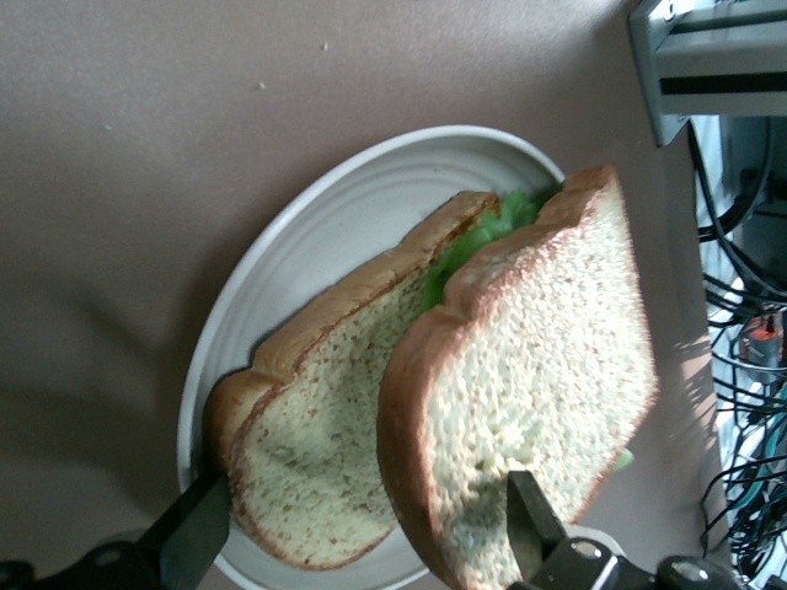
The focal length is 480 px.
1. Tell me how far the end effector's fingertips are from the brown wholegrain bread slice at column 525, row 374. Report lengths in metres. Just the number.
0.066
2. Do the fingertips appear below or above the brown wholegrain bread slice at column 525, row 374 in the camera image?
below
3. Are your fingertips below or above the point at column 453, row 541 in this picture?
above
